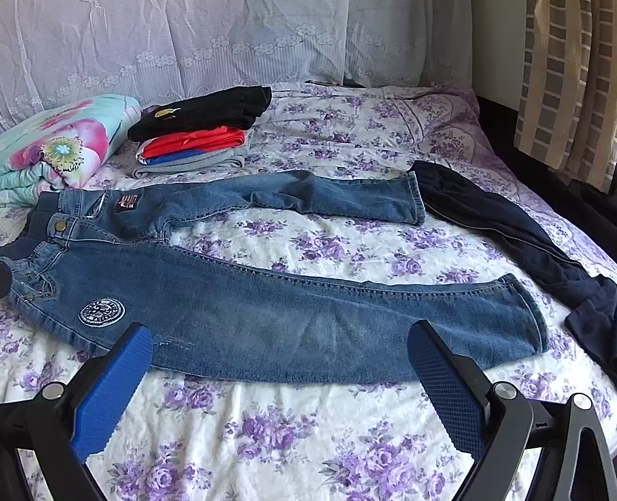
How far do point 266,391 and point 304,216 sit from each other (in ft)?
0.943

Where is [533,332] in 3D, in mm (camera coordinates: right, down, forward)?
(237, 88, 265)

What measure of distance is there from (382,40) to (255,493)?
0.937 metres

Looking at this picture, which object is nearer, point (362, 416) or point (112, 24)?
point (362, 416)

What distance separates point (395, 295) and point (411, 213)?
172 millimetres

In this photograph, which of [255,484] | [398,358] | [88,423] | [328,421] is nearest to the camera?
[88,423]

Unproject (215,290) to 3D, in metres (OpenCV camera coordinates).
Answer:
(-0.094, 0.042, 0.316)

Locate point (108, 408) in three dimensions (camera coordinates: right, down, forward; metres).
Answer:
(-0.057, 0.047, 0.071)

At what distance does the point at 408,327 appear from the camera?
11.41 inches

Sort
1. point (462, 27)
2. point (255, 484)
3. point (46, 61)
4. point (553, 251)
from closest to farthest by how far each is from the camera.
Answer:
point (255, 484)
point (553, 251)
point (46, 61)
point (462, 27)

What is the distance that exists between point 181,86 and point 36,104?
1.577 feet

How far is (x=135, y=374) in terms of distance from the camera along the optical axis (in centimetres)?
9.1

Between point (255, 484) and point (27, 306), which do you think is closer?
point (255, 484)

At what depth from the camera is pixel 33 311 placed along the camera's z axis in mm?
221

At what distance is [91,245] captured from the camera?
1.146 ft

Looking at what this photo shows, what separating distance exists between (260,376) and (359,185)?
38.3 centimetres

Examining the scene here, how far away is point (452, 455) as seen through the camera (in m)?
0.191

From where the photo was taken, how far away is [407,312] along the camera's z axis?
31.8 centimetres

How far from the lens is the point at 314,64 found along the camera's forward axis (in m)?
0.725

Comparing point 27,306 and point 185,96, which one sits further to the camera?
point 185,96

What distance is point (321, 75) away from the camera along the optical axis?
0.752m

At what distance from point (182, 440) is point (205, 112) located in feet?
1.774

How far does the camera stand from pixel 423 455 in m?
0.193
